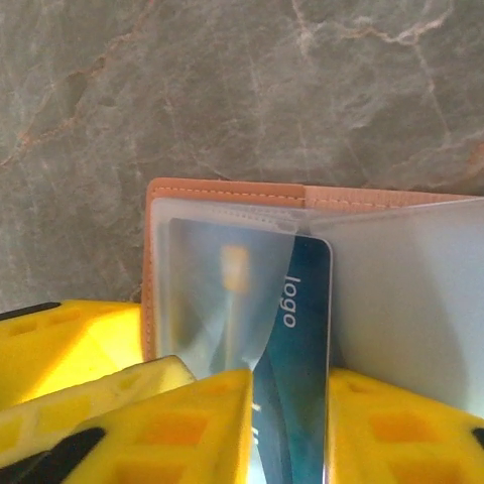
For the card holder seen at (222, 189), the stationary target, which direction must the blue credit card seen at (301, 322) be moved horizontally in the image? Left.
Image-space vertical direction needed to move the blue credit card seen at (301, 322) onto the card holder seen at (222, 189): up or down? Up.
